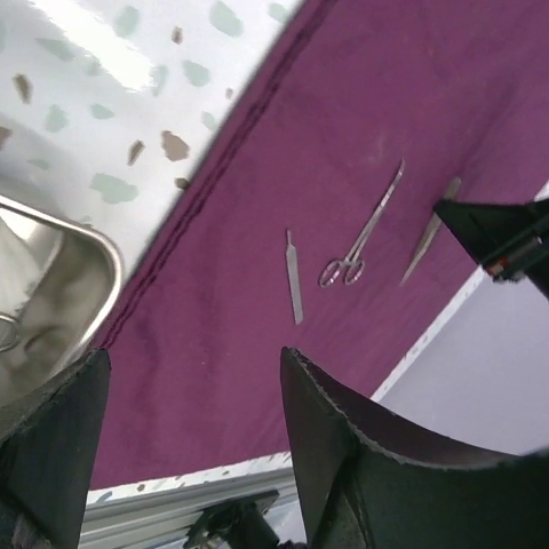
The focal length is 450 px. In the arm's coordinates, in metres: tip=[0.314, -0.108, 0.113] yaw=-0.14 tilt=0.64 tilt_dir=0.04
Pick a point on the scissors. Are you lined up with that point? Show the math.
Scissors: pixel (351, 263)
Going straight down, the gripper lands at: (114, 260)
Gap right in the picture ≈ 0.236 m
Gap up in the picture ≈ -0.144 m
Picture right, in the arm's axes = (cos(yaw), sin(yaw)) = (cos(-0.14), sin(-0.14)) = (0.990, -0.140)
Picture up, in the arm's axes = (-sin(yaw), cos(yaw)) = (0.140, 0.990)
Move = gap right × picture right + gap up × picture up = 0.236 × (0.990, -0.140) + (-0.144) × (0.140, 0.990) = (0.213, -0.176) m
Goal = tip + move = (0.314, -0.108) + (0.213, -0.176) = (0.527, -0.284) m
Length of the move = √(0.213² + (-0.176)²) = 0.276 m
Lined up (within 0.02 m)? 0.276 ≥ 0.02, so no
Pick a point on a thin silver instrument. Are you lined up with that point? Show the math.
Thin silver instrument: pixel (293, 268)
Going straight down, the gripper lands at: (114, 260)
Gap right in the picture ≈ 0.158 m
Gap up in the picture ≈ -0.111 m
Picture right, in the arm's axes = (cos(yaw), sin(yaw)) = (cos(-0.14), sin(-0.14)) = (0.990, -0.140)
Picture up, in the arm's axes = (-sin(yaw), cos(yaw)) = (0.140, 0.990)
Move = gap right × picture right + gap up × picture up = 0.158 × (0.990, -0.140) + (-0.111) × (0.140, 0.990) = (0.141, -0.132) m
Goal = tip + move = (0.314, -0.108) + (0.141, -0.132) = (0.455, -0.240) m
Length of the move = √(0.141² + (-0.132)²) = 0.193 m
Lined up (within 0.02 m)? 0.193 ≥ 0.02, so no
